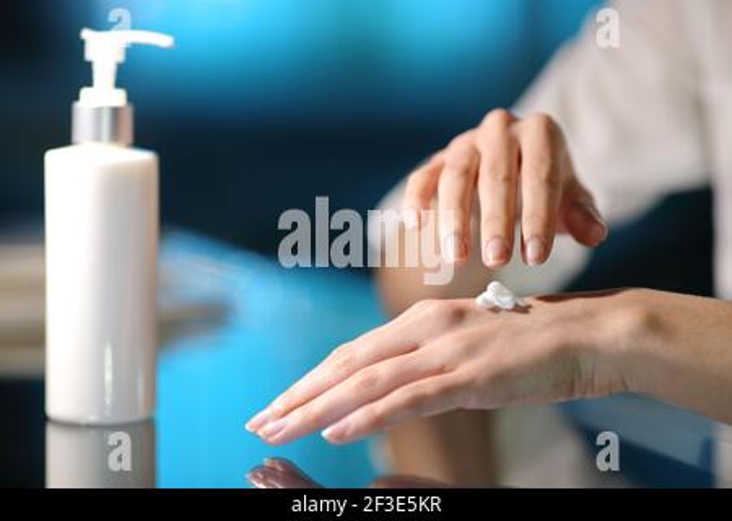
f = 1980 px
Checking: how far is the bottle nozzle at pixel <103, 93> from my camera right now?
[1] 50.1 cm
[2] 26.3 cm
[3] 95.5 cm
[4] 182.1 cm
3
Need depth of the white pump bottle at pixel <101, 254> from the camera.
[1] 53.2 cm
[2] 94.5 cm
2
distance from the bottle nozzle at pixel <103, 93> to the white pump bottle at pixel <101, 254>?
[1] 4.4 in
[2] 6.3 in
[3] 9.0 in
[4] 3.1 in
4
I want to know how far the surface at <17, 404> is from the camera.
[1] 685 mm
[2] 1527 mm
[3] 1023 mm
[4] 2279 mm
3
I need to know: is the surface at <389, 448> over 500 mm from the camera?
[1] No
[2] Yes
2
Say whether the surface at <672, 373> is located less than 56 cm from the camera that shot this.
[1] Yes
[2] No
2
